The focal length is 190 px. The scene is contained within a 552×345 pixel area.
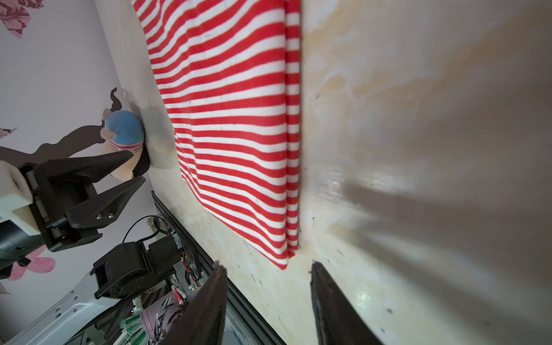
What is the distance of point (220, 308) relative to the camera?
3.08 inches

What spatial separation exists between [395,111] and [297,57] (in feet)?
0.166

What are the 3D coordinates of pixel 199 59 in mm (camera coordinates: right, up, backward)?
(-50, 71, -137)

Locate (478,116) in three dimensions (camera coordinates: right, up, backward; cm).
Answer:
(6.2, 1.4, -5.8)

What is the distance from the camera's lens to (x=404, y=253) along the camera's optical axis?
0.086 meters

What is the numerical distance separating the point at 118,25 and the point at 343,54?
510 millimetres

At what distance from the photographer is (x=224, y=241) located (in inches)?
10.26

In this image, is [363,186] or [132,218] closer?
[363,186]

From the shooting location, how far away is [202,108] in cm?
15.5

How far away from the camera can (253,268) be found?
0.702ft

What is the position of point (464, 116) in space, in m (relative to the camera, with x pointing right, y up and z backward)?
(0.061, 0.015, -0.060)

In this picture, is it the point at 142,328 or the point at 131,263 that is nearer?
the point at 131,263

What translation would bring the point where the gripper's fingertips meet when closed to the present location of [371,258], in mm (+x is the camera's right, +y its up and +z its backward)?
(51, 7, -3)

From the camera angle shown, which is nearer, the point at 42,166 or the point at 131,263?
the point at 42,166

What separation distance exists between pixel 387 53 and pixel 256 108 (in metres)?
0.065

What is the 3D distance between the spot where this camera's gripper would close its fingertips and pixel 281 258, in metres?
0.047

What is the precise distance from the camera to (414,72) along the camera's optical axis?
66 mm

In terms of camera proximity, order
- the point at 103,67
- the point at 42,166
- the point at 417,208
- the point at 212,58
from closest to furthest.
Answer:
the point at 417,208, the point at 212,58, the point at 42,166, the point at 103,67

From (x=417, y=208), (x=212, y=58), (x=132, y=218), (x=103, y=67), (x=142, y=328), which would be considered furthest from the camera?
(x=142, y=328)

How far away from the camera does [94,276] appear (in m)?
0.368

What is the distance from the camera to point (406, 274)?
8.7 centimetres

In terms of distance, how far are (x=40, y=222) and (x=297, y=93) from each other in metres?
0.300

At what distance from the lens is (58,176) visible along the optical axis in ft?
0.742

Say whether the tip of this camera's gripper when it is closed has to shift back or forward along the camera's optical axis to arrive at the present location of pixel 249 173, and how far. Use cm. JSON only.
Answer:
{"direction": "forward", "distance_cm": 4.1}

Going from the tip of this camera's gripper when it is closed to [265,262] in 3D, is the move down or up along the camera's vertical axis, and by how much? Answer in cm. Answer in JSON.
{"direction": "down", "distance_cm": 3.5}

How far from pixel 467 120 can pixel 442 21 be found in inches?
1.13

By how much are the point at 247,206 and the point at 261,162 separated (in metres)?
0.046
